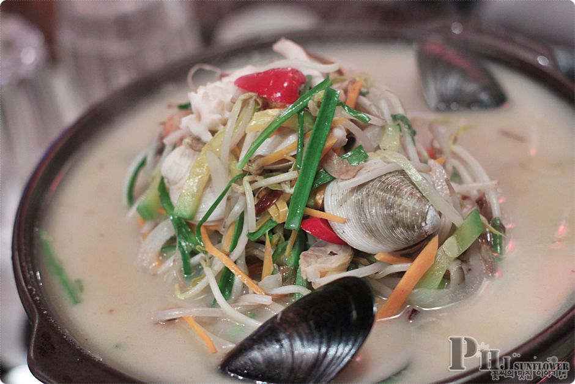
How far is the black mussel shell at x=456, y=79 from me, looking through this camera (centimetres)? 49.3
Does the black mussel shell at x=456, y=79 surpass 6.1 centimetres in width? no
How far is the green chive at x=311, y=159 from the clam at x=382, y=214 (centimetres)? 3.8
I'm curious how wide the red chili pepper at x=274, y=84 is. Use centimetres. 1.4
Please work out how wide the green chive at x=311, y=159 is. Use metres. 0.007
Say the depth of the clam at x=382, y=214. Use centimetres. 35.5
